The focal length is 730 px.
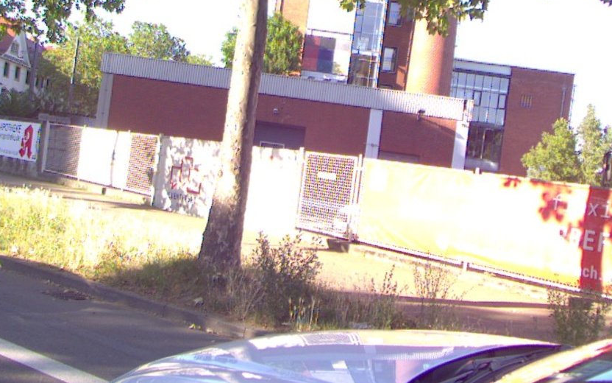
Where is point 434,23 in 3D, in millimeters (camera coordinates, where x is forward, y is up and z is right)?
(10371, 2297, 1825)

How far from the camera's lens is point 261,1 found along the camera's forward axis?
8.01 meters

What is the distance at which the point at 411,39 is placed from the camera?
2200 inches

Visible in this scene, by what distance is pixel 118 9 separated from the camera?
1836 centimetres

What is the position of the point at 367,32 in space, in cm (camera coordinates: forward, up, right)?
(6282, 1326, 528)

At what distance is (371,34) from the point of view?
6285 cm

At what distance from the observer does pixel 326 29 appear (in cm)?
5416

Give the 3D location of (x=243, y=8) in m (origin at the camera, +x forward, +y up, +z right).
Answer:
(8.02, 1.96, -0.71)

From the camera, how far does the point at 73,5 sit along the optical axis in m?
20.7

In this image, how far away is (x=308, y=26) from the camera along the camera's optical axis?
54.1 m

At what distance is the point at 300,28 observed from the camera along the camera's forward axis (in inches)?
2473

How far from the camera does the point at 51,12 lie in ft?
61.0
